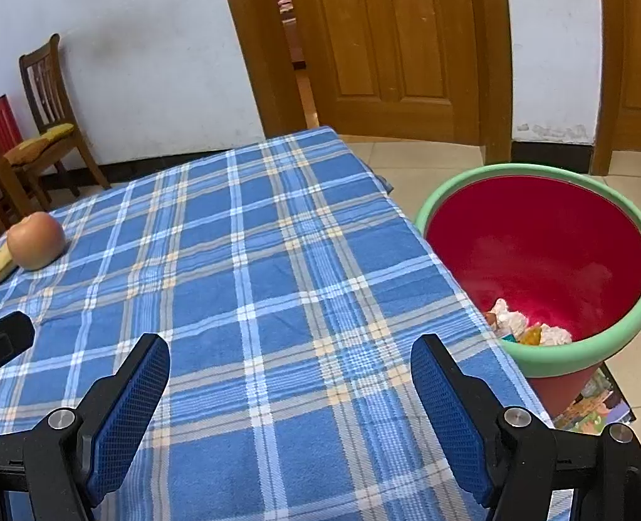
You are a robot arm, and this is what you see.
measured depth of the spot at (293, 190)	0.406 m
the spot at (66, 259) depth estimate	0.383 m
far object the spot at (83, 467) vs the spot at (482, 61)	the spot at (482, 61)
distance camera to the spot at (280, 47)	1.400 m
nearer item, the spot at (409, 123) vs the spot at (606, 108)	the spot at (606, 108)
Euclidean distance the spot at (482, 61) to the spot at (83, 467)	1.510 m
Distance (the spot at (280, 47), the spot at (606, 108))	1.299 m
distance from the spot at (66, 259) to the spot at (293, 190)	0.278 m
